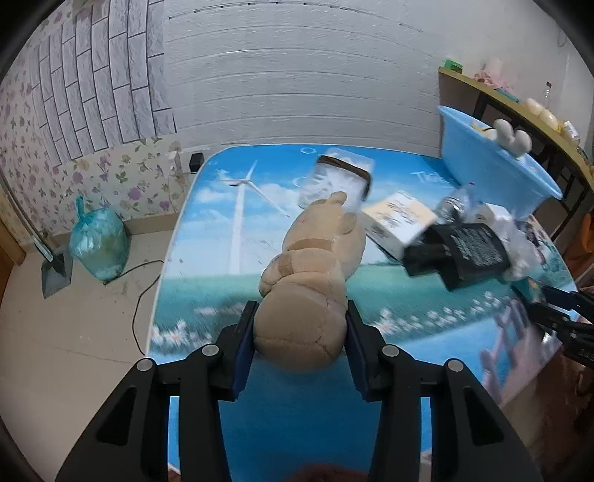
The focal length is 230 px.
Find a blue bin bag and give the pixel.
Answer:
(98,245)

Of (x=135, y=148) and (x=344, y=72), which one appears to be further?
(x=135, y=148)

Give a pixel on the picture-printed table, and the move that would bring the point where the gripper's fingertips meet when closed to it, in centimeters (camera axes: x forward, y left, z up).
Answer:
[223, 237], offset (4.8, 6.1, 4.3)

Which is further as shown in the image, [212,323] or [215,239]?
[215,239]

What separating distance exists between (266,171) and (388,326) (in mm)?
204

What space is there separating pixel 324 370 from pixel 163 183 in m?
0.86

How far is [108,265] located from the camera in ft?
2.20

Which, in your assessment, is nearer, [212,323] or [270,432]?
[270,432]

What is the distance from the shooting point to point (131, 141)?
561mm

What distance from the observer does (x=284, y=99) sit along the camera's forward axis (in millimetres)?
585

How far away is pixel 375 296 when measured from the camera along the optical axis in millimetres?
150

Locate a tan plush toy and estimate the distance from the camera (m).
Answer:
(308,282), 0.101 m

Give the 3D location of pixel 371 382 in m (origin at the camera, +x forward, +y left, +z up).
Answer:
(0.064, -0.025, -0.045)

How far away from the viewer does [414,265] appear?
152mm

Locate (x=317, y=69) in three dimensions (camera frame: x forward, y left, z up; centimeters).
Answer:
(51.8, -5.6, 52.6)

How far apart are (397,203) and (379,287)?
0.08 m

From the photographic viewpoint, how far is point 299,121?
65.2cm

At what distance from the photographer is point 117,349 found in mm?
551

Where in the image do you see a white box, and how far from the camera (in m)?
(401, 219), 0.171 m

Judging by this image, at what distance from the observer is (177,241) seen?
174 mm
